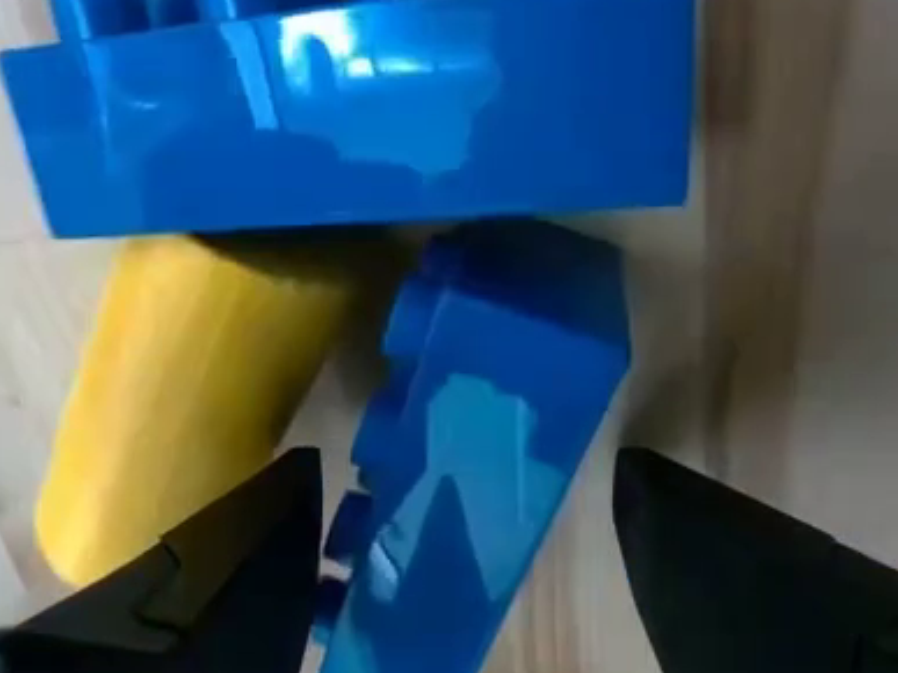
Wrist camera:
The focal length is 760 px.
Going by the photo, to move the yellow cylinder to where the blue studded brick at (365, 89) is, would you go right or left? Right
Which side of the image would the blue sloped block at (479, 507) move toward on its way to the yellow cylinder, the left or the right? Left
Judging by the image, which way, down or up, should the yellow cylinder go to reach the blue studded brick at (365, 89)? Up
